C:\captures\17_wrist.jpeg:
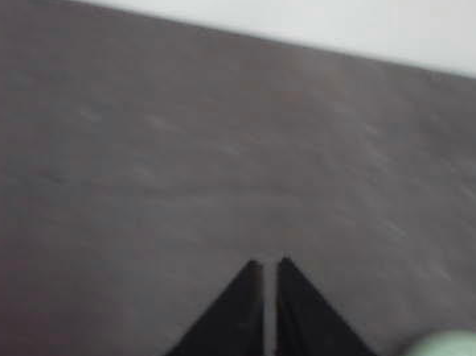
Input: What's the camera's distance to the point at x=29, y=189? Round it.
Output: Looks like 51 cm.
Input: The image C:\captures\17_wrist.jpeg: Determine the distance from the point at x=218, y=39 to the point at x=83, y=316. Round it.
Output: Straight line: 43 cm.
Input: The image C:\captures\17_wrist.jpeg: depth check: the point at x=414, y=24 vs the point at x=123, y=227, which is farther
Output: It's the point at x=414, y=24.
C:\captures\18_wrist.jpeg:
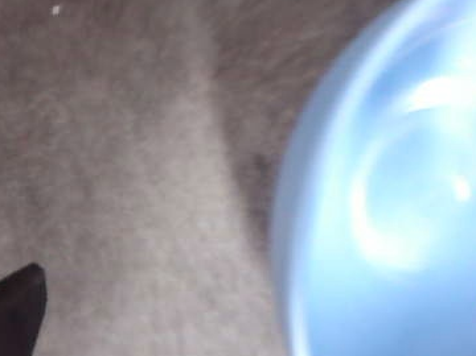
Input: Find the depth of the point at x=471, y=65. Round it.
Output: It's about 16 cm away.
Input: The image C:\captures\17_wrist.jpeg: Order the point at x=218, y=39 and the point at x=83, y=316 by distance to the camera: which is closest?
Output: The point at x=83, y=316 is closest.
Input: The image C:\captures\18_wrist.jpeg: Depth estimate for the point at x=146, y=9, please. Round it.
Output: Looks like 15 cm.
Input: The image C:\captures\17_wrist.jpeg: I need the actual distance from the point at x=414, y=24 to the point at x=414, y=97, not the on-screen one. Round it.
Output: Best guess: 10 cm.
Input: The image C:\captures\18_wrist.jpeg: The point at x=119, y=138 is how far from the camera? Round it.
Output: That's 15 cm.
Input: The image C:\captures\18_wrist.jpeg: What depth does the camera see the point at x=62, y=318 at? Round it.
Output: 16 cm or so.
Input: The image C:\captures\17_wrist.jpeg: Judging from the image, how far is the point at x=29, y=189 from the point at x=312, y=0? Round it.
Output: Close to 44 cm.
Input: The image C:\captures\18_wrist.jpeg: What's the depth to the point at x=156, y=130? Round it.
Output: Roughly 15 cm.
